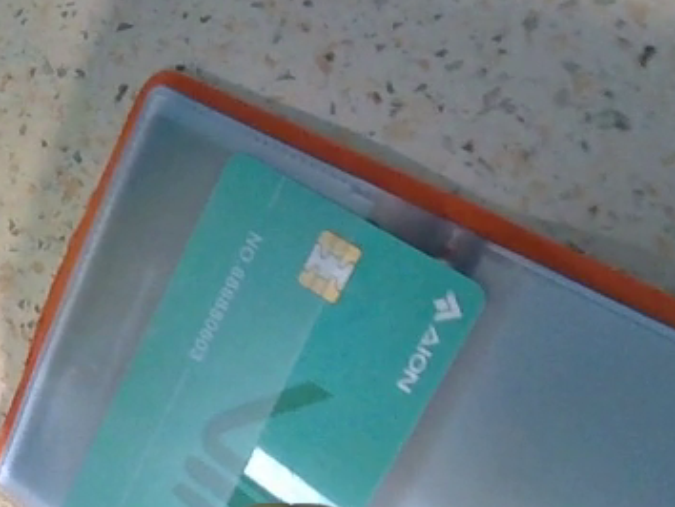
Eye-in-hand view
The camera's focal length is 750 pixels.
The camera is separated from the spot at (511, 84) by 14 cm.
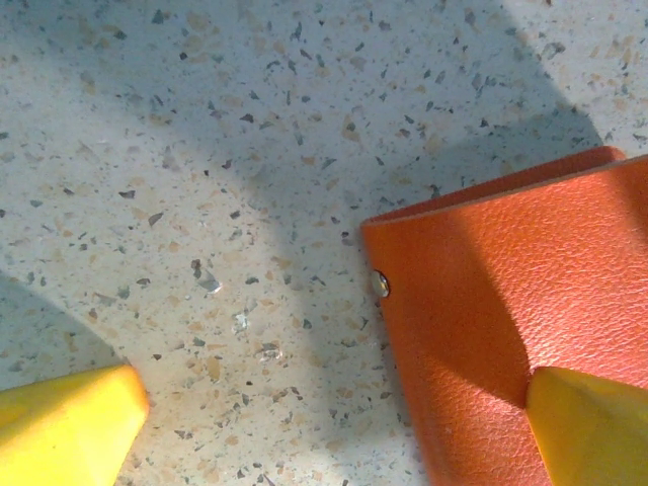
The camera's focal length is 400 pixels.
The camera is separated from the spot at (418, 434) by 10 cm.
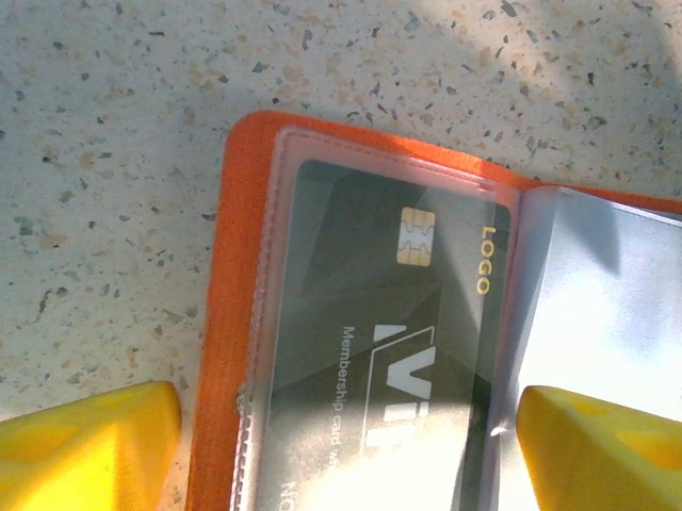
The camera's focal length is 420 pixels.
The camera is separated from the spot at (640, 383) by 10 cm.
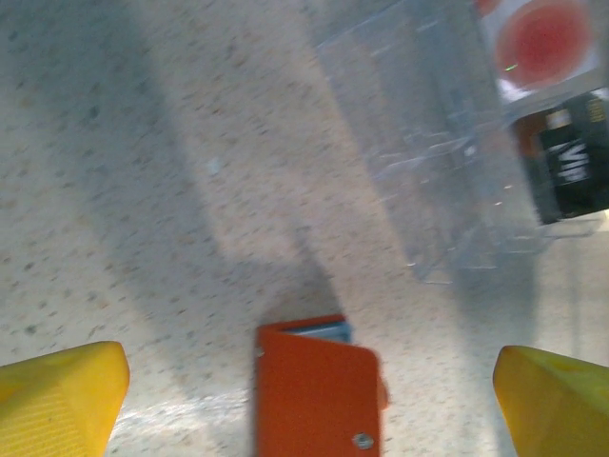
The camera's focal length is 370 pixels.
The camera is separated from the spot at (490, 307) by 37 cm.
